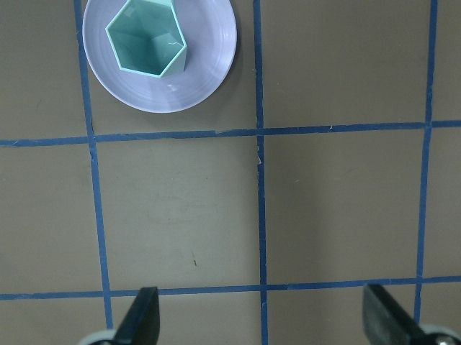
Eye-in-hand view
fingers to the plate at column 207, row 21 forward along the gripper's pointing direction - 323 millimeters
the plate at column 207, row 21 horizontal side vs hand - Left
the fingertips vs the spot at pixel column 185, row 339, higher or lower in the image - Higher
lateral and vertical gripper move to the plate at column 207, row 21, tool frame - 50 millimeters to the left, 231 millimeters up
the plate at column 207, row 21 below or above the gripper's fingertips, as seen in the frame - Above
